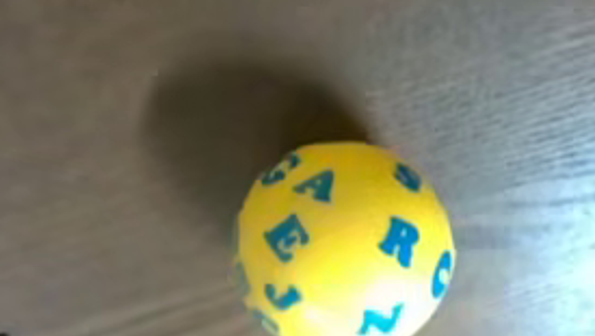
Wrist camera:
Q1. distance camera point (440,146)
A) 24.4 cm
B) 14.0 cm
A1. A) 24.4 cm

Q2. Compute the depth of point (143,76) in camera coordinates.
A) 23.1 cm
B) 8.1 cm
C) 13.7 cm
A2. A) 23.1 cm

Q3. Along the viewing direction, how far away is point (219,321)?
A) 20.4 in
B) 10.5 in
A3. B) 10.5 in

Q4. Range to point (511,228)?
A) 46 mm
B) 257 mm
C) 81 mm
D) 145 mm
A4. B) 257 mm

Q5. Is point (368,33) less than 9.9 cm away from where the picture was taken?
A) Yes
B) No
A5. B) No

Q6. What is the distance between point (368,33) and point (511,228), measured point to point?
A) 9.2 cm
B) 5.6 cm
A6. A) 9.2 cm

